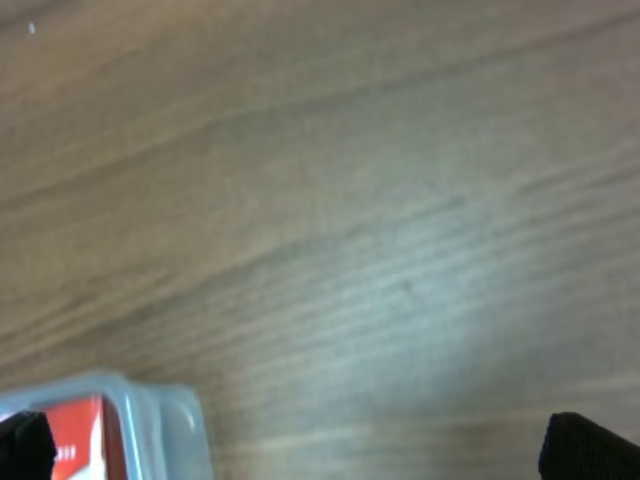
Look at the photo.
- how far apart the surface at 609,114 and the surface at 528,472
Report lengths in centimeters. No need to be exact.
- 21 cm
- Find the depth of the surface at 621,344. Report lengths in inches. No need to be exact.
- 11 in
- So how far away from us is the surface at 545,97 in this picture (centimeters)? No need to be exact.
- 32 cm
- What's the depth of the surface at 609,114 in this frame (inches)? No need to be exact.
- 12 in
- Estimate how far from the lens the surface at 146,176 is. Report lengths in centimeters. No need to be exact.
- 37 cm
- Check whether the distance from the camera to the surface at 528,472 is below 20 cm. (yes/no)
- no
